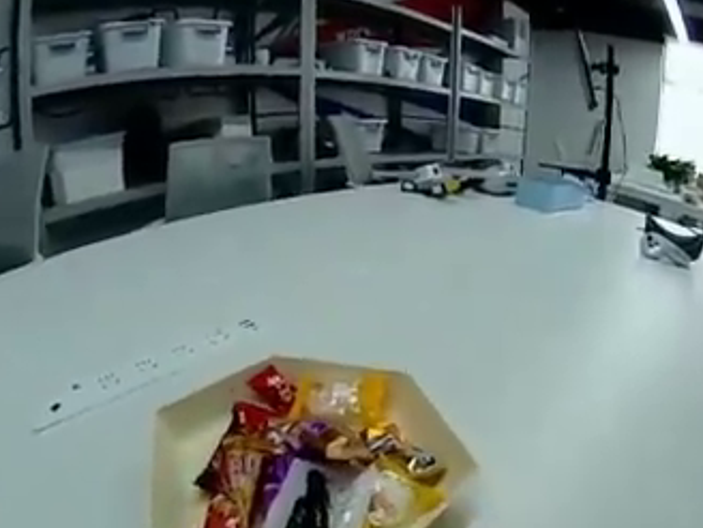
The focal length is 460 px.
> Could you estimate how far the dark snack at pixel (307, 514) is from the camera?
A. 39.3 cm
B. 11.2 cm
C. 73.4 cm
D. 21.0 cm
D
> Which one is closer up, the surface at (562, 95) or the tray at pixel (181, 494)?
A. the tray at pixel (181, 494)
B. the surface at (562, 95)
A
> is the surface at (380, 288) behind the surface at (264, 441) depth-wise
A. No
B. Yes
B
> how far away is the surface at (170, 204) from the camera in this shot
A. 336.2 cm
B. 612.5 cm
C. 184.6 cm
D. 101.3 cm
C
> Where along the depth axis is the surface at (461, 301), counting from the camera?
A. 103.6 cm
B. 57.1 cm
B
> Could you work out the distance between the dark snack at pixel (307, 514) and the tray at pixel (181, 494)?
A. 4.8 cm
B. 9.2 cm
B
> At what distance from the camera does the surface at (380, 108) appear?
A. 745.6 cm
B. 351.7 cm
B
